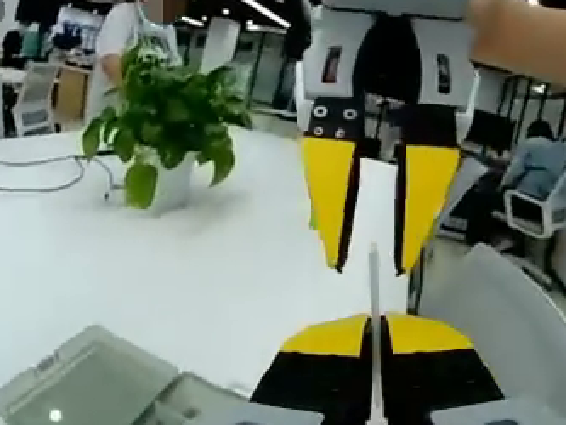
### What's the distance from my viewpoint to the spot at pixel 264,145? Tell me briefly.
About 1619 mm.

### Which is further into the scene, the spot at pixel 524,221 or the spot at pixel 170,242? Tell me briefly.
The spot at pixel 524,221 is deeper.

### What depth would a depth sensor at the camera report for the spot at pixel 107,198? Tell me briefly.
Looks like 709 mm.

